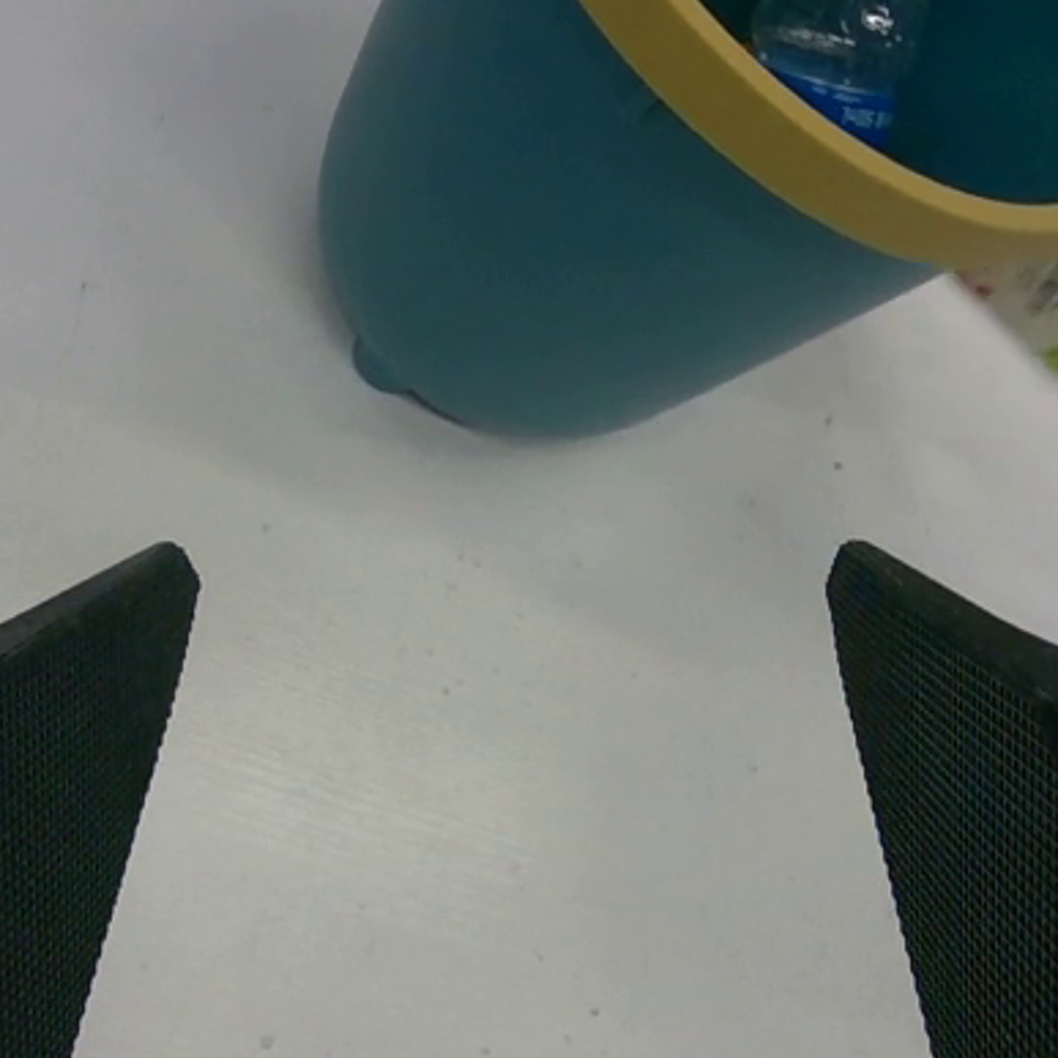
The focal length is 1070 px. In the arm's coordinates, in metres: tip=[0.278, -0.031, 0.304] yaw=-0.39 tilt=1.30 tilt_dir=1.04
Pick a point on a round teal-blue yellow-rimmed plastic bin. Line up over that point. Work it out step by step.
Round teal-blue yellow-rimmed plastic bin: at (589, 217)
Going straight down, the gripper lands at: (155, 812)
Offset right in the picture ≈ 0.067 m
Offset up in the picture ≈ 0.150 m
Picture right, in the arm's axes = (cos(yaw), sin(yaw)) = (cos(-0.39), sin(-0.39)) = (0.925, -0.380)
Picture up, in the arm's axes = (-sin(yaw), cos(yaw)) = (0.380, 0.925)
Move = offset right · picture right + offset up · picture up = 0.067 · (0.925, -0.380) + 0.150 · (0.380, 0.925) = (0.119, 0.113) m
Target = tip + move = (0.278, -0.031) + (0.119, 0.113) = (0.397, 0.082) m
Length of the move = √(0.119² + 0.113²) = 0.164 m
Already lined up (within 0.02 m)? 0.164 ≥ 0.02, so no
